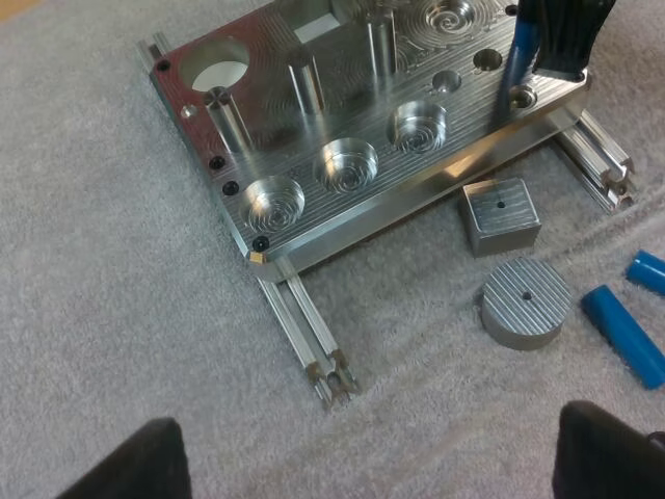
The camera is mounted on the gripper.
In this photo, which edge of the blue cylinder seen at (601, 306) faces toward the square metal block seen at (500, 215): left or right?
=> left
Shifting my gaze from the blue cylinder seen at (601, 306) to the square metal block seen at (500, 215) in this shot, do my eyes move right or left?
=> left
